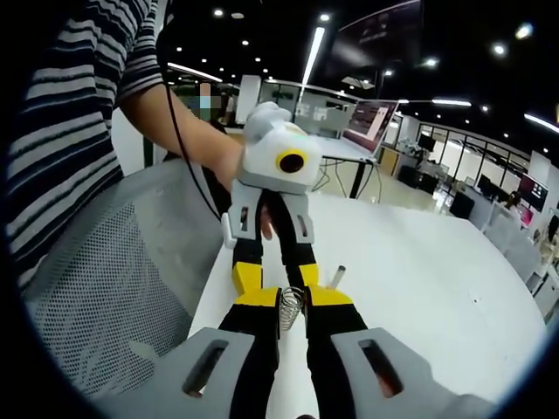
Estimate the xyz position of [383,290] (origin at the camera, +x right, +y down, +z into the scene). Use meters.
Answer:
(0.181, 0.155, 0.285)

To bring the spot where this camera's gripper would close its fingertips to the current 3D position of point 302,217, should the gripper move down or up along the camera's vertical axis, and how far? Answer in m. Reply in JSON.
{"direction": "up", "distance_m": 0.050}

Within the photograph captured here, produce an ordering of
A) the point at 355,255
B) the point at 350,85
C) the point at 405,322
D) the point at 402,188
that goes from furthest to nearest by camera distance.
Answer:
the point at 350,85 > the point at 402,188 > the point at 355,255 > the point at 405,322

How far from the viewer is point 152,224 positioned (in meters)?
0.215

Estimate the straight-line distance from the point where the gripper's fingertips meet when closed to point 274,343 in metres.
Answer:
0.066

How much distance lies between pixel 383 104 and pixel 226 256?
0.739 metres

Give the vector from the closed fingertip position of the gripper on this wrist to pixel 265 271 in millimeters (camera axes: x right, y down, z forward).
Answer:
(-39, 47, 175)

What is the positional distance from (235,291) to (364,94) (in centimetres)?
606.5

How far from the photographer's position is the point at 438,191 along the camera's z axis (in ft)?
12.402

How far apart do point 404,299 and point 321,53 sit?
15.885ft

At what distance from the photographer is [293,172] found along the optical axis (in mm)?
174

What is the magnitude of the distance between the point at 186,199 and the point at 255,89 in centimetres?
554.4

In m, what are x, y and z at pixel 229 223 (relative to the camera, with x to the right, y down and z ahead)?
(-0.051, 0.014, 0.160)

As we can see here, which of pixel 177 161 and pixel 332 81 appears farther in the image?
pixel 332 81

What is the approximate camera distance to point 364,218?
531 millimetres

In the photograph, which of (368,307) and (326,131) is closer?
(368,307)

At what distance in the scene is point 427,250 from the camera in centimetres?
41.5

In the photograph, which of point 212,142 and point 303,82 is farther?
point 303,82

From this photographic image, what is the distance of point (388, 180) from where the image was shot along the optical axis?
4.172m

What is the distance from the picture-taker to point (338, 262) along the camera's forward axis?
1.134 ft

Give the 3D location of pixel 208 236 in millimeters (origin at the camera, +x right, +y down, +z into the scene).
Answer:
(-145, 54, 320)

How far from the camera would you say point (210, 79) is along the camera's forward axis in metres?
4.448

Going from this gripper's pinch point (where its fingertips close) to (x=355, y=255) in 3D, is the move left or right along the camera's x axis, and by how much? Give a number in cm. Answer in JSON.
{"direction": "right", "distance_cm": 14.3}

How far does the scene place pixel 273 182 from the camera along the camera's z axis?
0.185m

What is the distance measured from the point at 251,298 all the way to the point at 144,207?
0.219m

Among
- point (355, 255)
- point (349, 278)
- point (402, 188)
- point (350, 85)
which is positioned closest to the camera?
point (349, 278)

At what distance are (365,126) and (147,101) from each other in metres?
0.752
